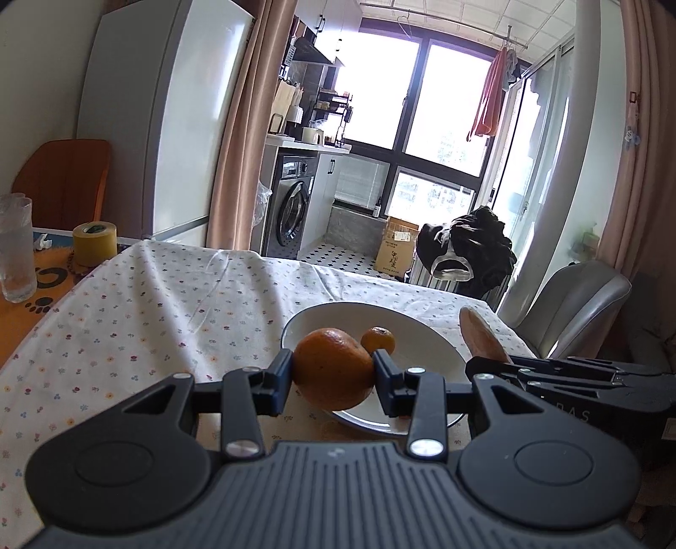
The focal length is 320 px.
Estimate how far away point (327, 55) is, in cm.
182.0
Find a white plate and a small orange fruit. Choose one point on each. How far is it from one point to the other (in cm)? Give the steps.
White plate: pixel (421, 346), depth ≈ 37.2 cm
Small orange fruit: pixel (334, 374), depth ≈ 12.2 cm
Offset in the image plane ≈ 11.5 cm
Depth offset = 37.2 − 12.2 = 25.0 cm
Total distance = √(offset in the image plane² + depth offset²) = √(11.5² + 25.0²) = 27.5 cm
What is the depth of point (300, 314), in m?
0.35
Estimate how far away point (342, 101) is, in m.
2.54
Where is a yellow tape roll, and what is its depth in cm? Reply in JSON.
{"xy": [95, 241], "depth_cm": 37.5}
